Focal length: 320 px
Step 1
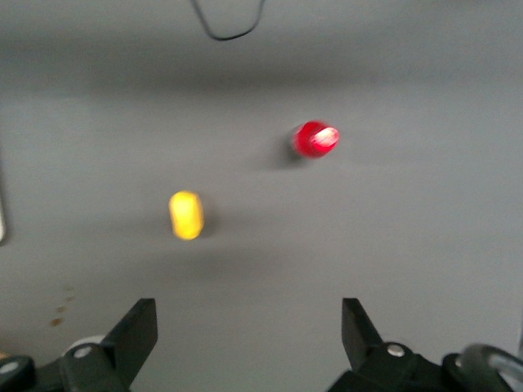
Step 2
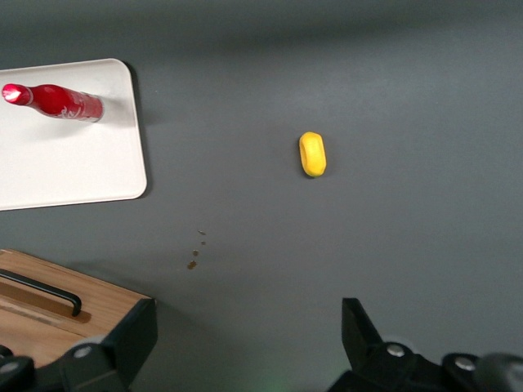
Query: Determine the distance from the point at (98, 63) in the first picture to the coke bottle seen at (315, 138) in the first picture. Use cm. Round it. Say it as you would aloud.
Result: thirty-nine centimetres
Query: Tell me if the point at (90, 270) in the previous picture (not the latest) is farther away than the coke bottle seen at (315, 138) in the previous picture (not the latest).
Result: yes
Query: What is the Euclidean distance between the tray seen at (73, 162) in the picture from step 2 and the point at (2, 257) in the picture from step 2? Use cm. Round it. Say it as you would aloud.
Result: twenty-three centimetres
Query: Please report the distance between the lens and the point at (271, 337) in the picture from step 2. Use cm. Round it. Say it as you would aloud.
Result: sixty-seven centimetres
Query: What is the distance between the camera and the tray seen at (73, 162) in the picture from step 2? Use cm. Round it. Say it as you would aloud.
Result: sixty-two centimetres
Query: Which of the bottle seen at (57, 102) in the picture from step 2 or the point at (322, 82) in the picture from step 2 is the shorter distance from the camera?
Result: the bottle seen at (57, 102) in the picture from step 2
